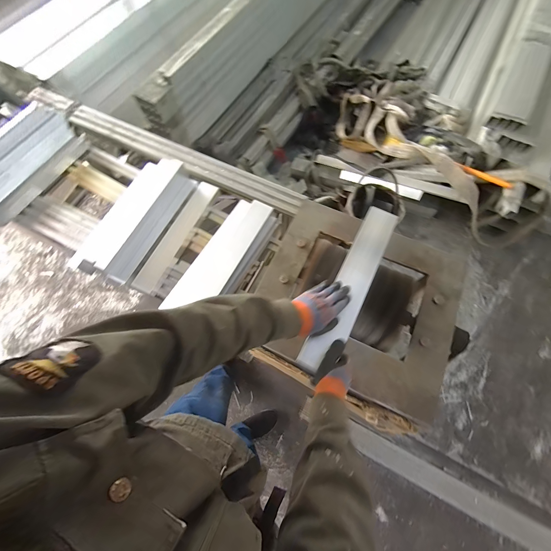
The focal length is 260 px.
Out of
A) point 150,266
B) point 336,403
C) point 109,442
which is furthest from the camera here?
point 150,266

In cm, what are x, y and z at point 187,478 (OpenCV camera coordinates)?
(-9.5, 21.9, 28.1)

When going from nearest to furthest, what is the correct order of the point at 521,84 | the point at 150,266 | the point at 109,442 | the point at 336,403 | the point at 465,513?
1. the point at 109,442
2. the point at 336,403
3. the point at 150,266
4. the point at 465,513
5. the point at 521,84

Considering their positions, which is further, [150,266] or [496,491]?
[496,491]

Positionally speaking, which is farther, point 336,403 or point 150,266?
point 150,266

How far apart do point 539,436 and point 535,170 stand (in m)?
1.328

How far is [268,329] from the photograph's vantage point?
47.5 cm

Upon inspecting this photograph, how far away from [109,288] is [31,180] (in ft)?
2.260

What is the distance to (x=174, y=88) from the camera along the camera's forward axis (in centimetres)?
142.1

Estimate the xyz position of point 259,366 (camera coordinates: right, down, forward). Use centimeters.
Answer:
(-9.0, 51.5, 148.8)

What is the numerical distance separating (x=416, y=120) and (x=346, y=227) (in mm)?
1373

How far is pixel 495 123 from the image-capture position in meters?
1.304

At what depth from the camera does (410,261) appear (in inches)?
32.40

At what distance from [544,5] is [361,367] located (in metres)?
2.571

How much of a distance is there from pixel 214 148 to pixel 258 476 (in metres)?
1.780

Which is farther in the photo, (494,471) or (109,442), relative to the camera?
(494,471)

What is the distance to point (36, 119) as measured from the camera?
1.106 m

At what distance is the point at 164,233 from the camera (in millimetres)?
1007

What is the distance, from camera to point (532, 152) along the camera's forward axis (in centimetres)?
133.1

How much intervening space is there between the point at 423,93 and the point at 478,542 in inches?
101.92

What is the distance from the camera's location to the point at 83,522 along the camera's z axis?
196 millimetres

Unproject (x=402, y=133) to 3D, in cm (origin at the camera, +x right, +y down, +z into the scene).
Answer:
(75.9, -85.1, 156.2)

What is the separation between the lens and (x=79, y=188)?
1.844m
